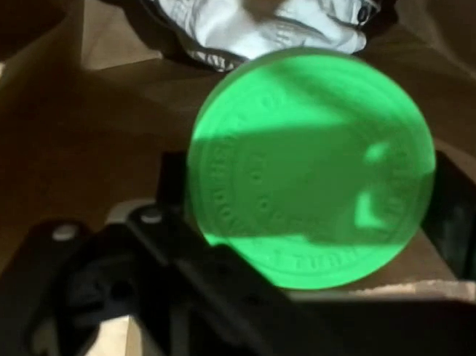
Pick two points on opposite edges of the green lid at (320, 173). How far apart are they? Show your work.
Actual span: about 6.9 cm
Edge pixels: (206, 101), (413, 232)
Span in the image = sqrt((413 - 206)^2 + (232 - 101)^2) = 245 px
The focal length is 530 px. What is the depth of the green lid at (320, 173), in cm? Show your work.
Depth = focal length * actual span / span in the image = 530 * 6.9 / 245 = 14.9 cm
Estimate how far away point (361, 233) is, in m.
0.150
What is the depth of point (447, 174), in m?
0.146
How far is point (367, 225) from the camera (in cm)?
15.0
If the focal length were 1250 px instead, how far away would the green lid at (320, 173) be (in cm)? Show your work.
Depth = focal length * actual span / span in the image = 1250 * 6.9 / 245 = 35.2 cm
